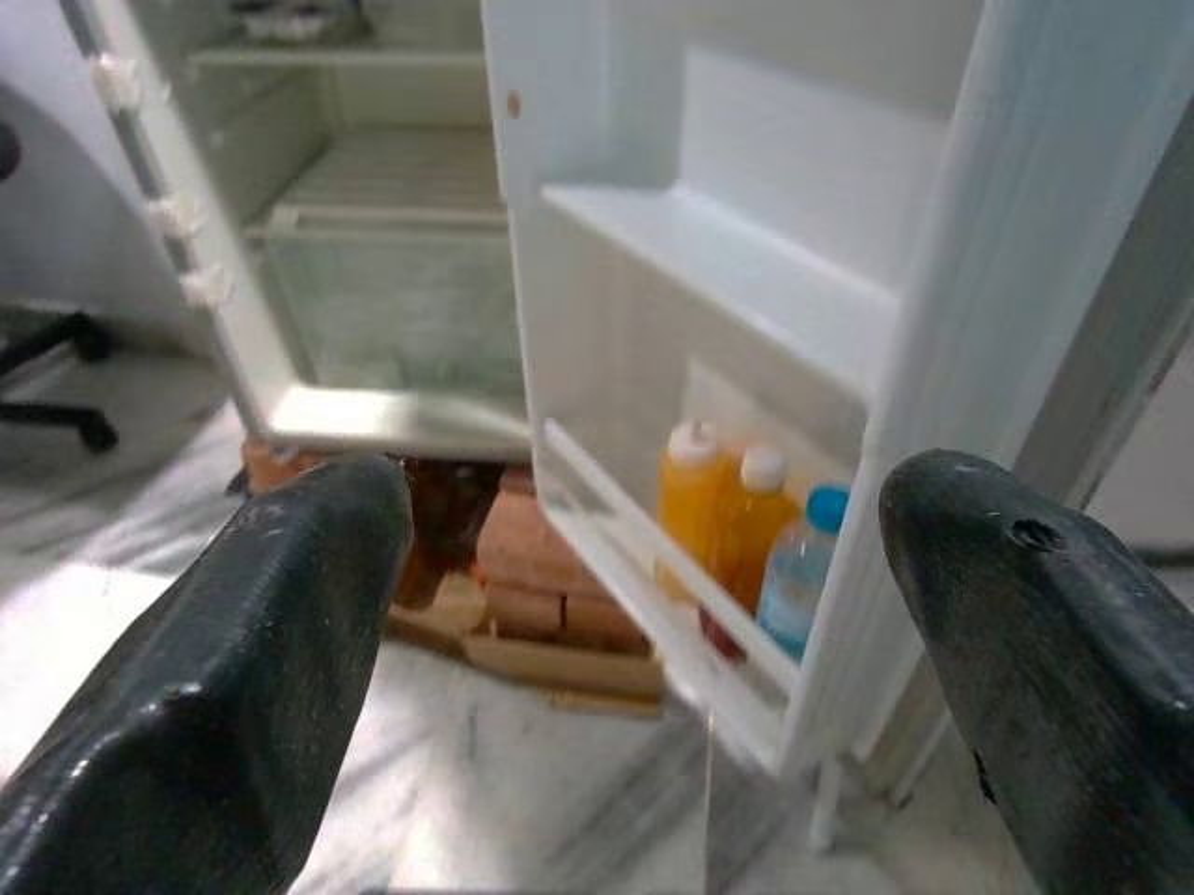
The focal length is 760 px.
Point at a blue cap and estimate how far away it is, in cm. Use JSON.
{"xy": [827, 498], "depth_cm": 45.0}
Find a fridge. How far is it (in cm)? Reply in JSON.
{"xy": [860, 234], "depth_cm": 39.4}
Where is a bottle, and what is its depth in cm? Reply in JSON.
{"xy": [797, 564], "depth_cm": 48.0}
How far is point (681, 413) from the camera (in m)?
0.63
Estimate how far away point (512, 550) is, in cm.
85.5
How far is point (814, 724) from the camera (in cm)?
50.3
